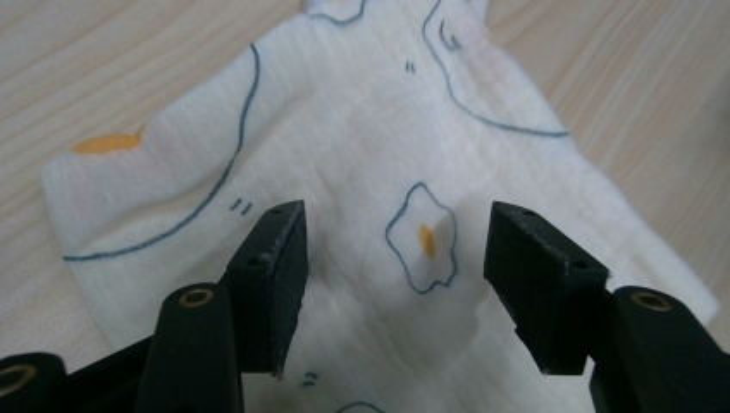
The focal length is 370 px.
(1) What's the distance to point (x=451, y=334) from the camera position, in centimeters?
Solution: Looks like 9.8 centimeters.
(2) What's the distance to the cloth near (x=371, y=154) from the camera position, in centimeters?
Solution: Looks like 10.7 centimeters.
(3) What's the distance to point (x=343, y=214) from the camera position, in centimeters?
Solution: Looks like 10.1 centimeters.
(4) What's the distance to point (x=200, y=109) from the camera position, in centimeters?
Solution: Looks like 9.4 centimeters.
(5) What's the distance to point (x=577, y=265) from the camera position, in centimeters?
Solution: Looks like 6.7 centimeters.
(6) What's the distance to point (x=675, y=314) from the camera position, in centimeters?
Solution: Looks like 6.1 centimeters.
